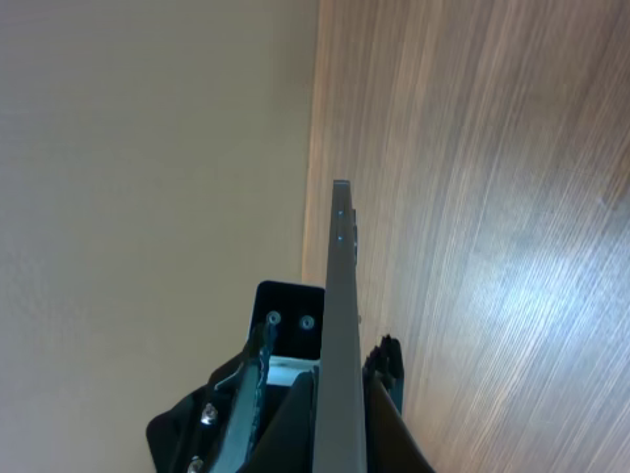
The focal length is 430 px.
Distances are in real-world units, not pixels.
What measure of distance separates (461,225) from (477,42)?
18.5 centimetres

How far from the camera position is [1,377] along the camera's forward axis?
48.4cm

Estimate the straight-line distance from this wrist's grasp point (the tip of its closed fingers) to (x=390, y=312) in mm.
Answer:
518

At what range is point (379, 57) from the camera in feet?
1.569

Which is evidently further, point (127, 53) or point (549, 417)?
point (549, 417)

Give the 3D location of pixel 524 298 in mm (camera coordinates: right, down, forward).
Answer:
(216, 64, 426)

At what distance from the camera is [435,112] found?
44.4 cm

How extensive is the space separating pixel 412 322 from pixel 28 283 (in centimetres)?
44.9

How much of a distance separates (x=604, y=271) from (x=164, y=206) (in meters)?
0.466

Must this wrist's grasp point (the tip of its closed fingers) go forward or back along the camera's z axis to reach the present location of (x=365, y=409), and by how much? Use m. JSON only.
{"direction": "back", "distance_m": 0.020}

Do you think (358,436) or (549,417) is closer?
(358,436)

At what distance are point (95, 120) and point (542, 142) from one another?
0.423 m

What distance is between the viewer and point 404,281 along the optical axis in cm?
55.7

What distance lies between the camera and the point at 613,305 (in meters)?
0.358

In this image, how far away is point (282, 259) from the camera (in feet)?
2.296

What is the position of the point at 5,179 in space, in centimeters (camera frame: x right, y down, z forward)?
(-28.0, -5.2, 40.1)

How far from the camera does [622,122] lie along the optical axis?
0.314 m

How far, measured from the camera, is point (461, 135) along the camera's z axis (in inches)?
16.86

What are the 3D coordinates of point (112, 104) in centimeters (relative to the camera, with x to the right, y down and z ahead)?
(-19.9, -13.0, 43.0)

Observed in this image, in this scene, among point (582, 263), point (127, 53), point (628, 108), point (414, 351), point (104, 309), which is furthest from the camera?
point (414, 351)

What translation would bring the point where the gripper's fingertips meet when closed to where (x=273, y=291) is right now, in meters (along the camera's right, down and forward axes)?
(-0.028, -0.004, 0.143)

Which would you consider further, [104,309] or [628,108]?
[104,309]

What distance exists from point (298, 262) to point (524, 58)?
0.472 m

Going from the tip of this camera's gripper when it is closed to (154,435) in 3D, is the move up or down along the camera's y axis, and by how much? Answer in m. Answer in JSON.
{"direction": "down", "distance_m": 0.084}

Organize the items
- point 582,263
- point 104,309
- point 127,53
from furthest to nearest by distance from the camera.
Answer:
point 104,309
point 127,53
point 582,263

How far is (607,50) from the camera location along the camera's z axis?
30.8 cm

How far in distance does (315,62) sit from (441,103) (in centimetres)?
20.5
